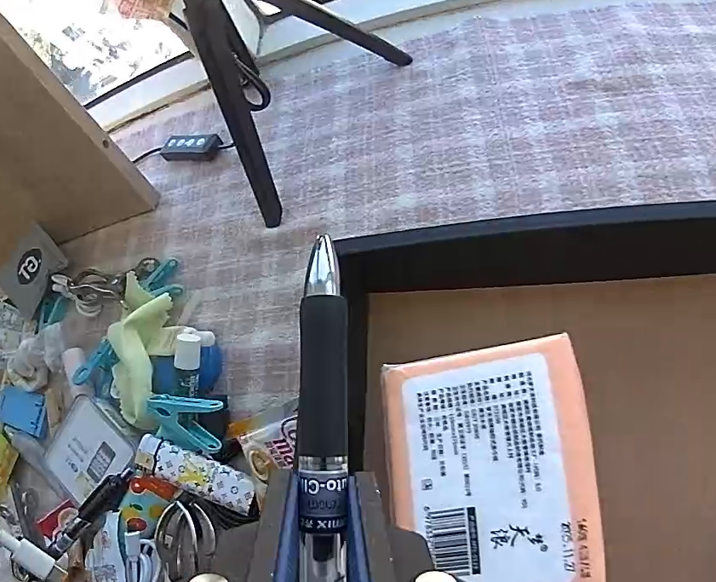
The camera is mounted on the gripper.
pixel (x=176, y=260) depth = 38.2cm.
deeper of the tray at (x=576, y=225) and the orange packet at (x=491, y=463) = The tray.
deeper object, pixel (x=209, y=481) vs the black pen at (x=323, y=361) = Pixel (x=209, y=481).
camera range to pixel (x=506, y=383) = 20.9cm.
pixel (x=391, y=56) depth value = 37.0cm.
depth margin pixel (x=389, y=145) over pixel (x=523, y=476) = 16.2cm.
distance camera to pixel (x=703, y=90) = 27.6cm.
